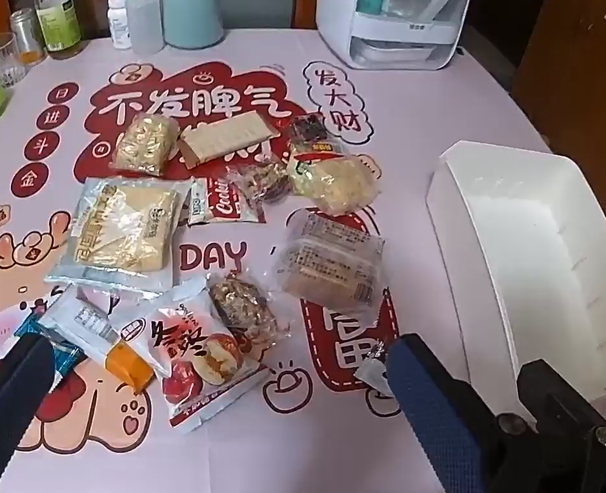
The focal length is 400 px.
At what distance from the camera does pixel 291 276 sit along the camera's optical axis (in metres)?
0.368

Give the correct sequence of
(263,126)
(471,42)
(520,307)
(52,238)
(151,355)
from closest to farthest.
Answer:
(151,355)
(52,238)
(520,307)
(263,126)
(471,42)

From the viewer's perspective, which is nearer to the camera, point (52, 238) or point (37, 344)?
point (37, 344)

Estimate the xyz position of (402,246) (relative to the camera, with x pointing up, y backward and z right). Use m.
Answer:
(-0.001, -0.447, 0.115)

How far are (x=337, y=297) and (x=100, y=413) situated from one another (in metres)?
0.239

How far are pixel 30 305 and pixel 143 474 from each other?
206 mm

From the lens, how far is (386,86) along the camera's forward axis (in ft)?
2.089

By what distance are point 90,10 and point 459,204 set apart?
2.479 ft

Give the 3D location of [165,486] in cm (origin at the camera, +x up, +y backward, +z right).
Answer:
(-20.0, -27.0, -10.1)

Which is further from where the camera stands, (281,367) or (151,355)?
(281,367)

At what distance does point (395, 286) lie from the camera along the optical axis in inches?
16.35

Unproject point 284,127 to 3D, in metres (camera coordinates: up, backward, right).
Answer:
(0.156, -0.508, -0.021)

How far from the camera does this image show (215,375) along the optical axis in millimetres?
296

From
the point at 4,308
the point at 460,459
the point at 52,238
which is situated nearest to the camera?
the point at 460,459

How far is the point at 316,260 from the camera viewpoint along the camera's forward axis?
1.219 ft

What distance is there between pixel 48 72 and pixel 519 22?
9.893 ft

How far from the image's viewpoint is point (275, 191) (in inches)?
17.16

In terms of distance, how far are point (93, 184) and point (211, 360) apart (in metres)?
0.257

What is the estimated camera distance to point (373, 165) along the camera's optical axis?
516 millimetres

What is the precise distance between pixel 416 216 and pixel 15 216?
49.1 centimetres

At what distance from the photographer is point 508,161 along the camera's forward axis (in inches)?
18.16

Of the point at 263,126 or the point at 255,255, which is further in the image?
the point at 263,126

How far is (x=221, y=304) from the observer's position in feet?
1.132
